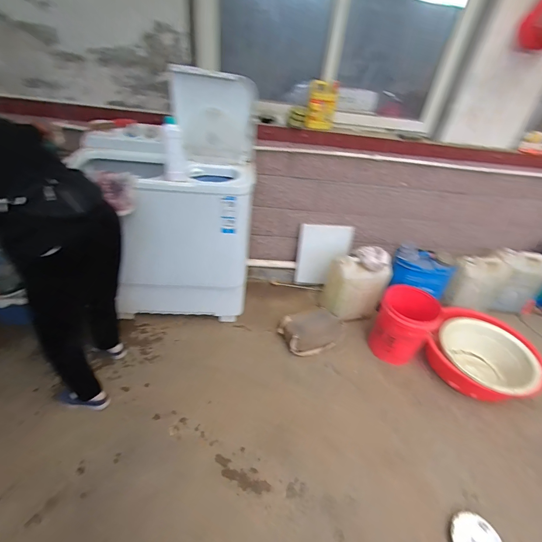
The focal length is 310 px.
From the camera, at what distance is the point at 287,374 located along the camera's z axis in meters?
1.699

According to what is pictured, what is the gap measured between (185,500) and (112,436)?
1.433ft

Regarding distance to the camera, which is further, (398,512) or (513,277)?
(513,277)

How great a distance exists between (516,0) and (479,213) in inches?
42.01

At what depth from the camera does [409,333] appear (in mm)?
1662

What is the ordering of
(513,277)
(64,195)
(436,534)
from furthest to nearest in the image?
(513,277) → (436,534) → (64,195)

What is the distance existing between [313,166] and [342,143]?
8.52 inches

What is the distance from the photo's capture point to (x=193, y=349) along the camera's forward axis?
1.786 meters

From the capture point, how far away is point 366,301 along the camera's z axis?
191.1 cm

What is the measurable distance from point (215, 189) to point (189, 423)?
1.133 m

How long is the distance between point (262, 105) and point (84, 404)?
1766 millimetres

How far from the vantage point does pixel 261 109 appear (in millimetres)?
1777

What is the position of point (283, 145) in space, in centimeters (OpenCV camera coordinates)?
(7.2, -71.2, 186.1)

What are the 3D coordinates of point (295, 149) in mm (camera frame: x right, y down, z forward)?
(149, -710, 1912)

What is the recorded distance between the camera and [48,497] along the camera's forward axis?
1143 mm

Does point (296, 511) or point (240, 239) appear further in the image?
point (240, 239)

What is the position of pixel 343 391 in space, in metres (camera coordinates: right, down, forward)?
(0.403, 0.671, 1.686)

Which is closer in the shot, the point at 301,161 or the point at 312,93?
the point at 312,93

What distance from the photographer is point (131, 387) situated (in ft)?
5.169

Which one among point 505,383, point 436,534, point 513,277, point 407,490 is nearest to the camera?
point 436,534

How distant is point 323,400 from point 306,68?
2009 mm

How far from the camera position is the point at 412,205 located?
2126 millimetres

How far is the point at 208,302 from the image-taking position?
1.904 metres
